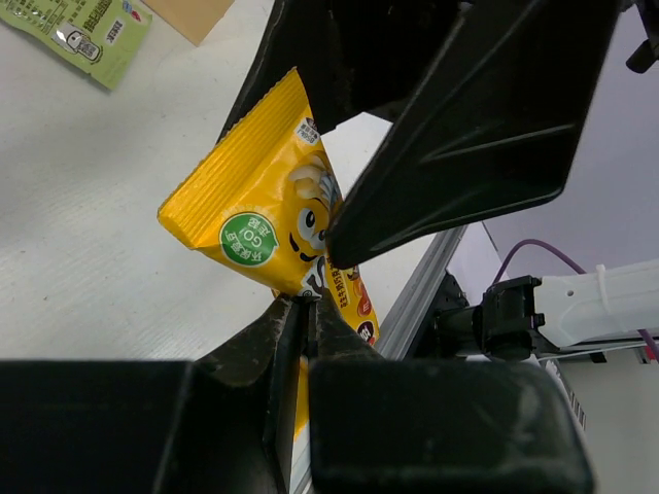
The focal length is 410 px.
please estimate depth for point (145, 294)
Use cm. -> about 28.6 centimetres
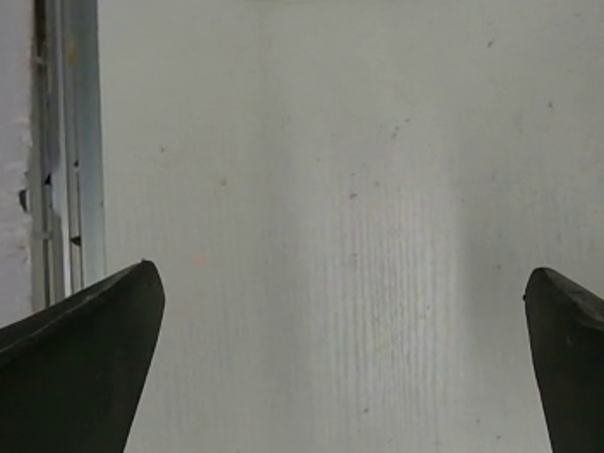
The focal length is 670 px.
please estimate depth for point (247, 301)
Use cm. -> about 32.2 centimetres
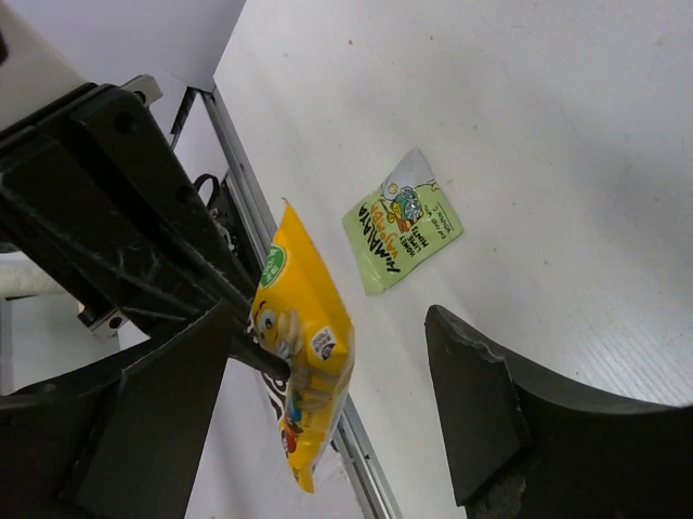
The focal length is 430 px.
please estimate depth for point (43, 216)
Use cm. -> about 13.9 centimetres
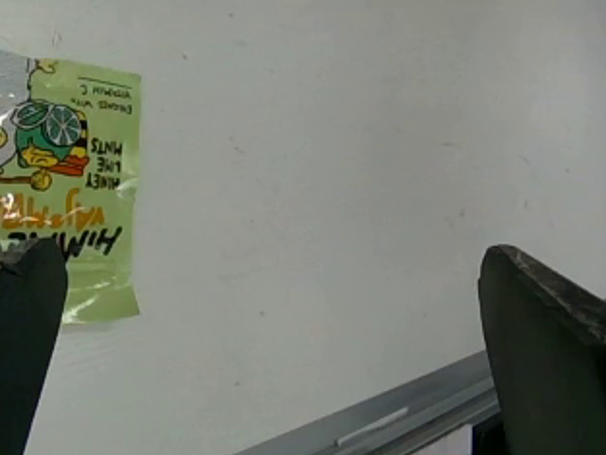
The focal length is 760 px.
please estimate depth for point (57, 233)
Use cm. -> about 30.6 centimetres
